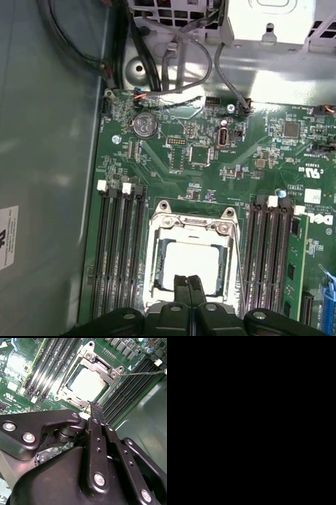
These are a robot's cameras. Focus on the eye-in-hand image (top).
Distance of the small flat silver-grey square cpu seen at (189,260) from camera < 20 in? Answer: Yes.
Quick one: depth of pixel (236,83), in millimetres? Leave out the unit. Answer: 249
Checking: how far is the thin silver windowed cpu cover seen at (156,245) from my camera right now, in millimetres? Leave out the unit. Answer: 228
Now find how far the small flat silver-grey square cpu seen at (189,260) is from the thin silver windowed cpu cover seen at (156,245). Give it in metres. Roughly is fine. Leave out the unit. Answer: 0.03
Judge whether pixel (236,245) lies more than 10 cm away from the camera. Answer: Yes.
